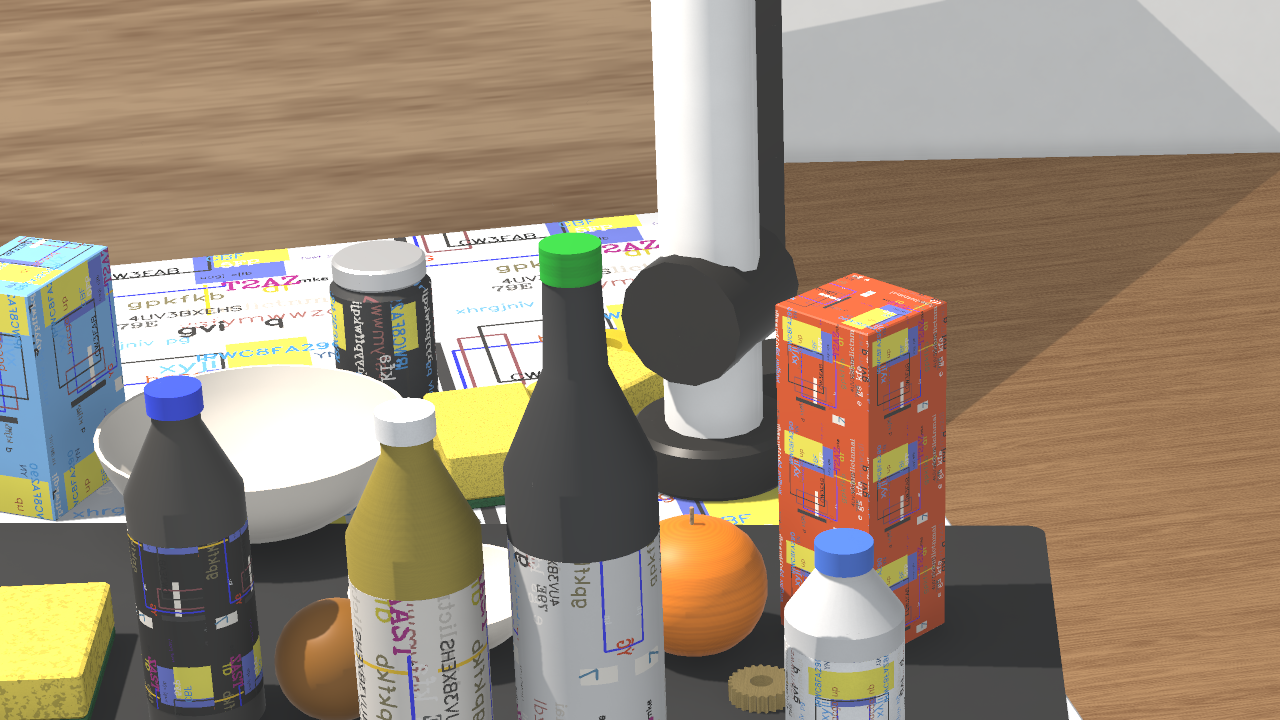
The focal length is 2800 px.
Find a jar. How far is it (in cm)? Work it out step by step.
Location: (385, 315)
Opposite edges: (377, 241), (387, 384)
Apparent size = √((387 − 377)² + (384 − 241)²) = 143 px
Real size ≈ 9.5 cm
Distance = focal length × real size / apparent size = 2800 × 9.5 / 143 = 186.0 cm
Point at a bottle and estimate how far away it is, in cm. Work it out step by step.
Location: (582, 518)
Opposite edges: (504, 480), (657, 474)
Apparent size = √((657 − 504)² + (480 − 474)²) = 153 px
Real size ≈ 7.4 cm
Distance = focal length × real size / apparent size = 2800 × 7.4 / 153 = 135.4 cm
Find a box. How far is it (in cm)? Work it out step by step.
Location: (865, 435)
Opposite edges: (778, 458), (945, 458)
Apparent size = 945 − 778 = 167 px
Real size ≈ 9.3 cm
Distance = focal length × real size / apparent size = 2800 × 9.3 / 167 = 155.9 cm
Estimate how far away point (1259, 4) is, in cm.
505.1
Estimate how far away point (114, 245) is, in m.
2.184
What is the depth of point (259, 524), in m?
1.674
